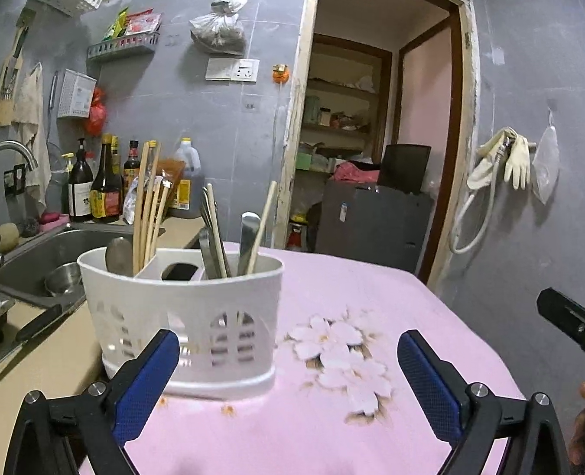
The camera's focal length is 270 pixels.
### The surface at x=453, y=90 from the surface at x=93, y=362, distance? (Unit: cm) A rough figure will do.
144

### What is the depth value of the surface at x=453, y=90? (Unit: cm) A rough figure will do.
91

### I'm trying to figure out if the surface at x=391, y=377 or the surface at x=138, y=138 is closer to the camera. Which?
surface at x=391, y=377

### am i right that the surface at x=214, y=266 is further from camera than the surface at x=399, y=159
Nope

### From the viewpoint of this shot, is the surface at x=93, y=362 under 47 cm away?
Yep

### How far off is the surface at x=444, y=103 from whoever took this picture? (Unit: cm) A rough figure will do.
121

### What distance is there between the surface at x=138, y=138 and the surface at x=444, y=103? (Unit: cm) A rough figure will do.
154

